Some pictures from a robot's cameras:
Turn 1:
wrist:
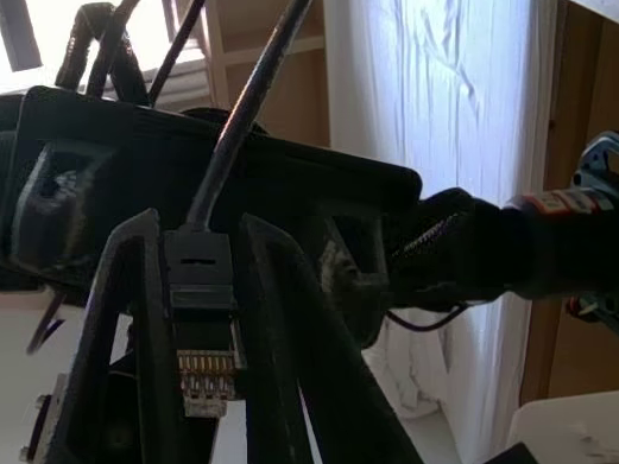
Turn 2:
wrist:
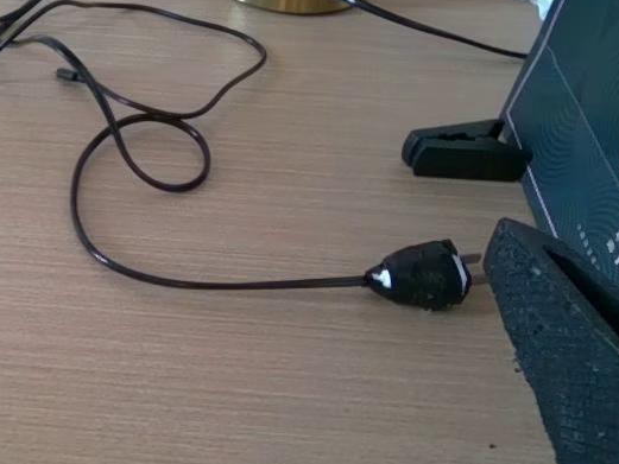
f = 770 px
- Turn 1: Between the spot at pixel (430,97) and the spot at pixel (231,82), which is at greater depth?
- As for the spot at pixel (430,97) and the spot at pixel (231,82), the farther away is the spot at pixel (231,82).
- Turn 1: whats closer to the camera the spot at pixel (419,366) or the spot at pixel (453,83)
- In the comparison between the spot at pixel (419,366) and the spot at pixel (453,83), the closer to the camera is the spot at pixel (453,83).
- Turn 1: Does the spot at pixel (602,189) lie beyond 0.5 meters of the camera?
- yep
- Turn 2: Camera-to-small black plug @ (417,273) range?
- From the lens, the small black plug @ (417,273) is about 0.37 meters away.
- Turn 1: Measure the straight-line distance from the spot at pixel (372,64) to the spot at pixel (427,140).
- The distance separating the spot at pixel (372,64) and the spot at pixel (427,140) is roughly 0.38 meters.
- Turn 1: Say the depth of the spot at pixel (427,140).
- The z-distance from the camera to the spot at pixel (427,140) is 1.92 meters.
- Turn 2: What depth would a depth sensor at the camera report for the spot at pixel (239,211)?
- The distance from the camera to the spot at pixel (239,211) is 0.41 meters.
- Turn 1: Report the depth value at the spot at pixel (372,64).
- The spot at pixel (372,64) has a depth from the camera of 2.19 meters.
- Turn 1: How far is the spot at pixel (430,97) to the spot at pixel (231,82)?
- Taking depth into account, the spot at pixel (430,97) and the spot at pixel (231,82) are 0.93 meters apart.
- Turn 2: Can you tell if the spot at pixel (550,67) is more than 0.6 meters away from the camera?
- nope
